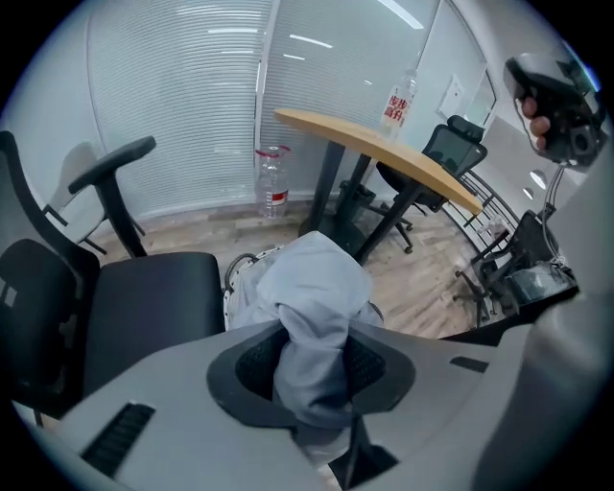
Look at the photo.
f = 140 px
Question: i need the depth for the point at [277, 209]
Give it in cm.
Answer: 102.9 centimeters

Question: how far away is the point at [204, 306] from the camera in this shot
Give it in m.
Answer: 0.262 meters

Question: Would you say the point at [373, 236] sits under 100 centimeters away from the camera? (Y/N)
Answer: Y

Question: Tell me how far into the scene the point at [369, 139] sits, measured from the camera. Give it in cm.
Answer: 26.0 centimeters

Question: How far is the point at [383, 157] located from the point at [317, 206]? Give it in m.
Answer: 0.527 meters

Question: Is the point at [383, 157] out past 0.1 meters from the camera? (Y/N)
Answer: Y

